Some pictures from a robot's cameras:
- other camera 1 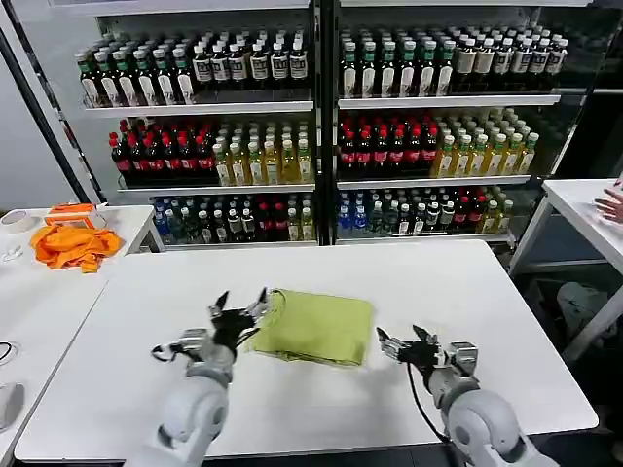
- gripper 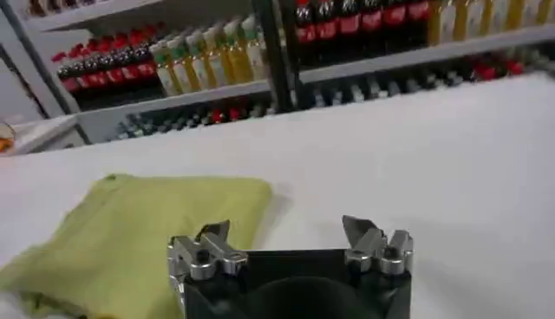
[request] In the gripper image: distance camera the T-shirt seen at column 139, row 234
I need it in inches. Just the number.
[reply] 12.5
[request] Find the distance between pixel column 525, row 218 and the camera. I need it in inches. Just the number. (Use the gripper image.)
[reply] 9.8
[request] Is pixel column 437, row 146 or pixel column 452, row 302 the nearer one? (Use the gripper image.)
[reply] pixel column 452, row 302
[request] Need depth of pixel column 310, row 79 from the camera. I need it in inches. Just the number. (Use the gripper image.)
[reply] 39.2
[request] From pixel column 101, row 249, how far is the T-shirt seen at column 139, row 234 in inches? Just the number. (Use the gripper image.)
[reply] 1.6
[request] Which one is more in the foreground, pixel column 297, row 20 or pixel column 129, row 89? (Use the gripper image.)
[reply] pixel column 297, row 20
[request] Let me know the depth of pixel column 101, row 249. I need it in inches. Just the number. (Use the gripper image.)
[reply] 12.1
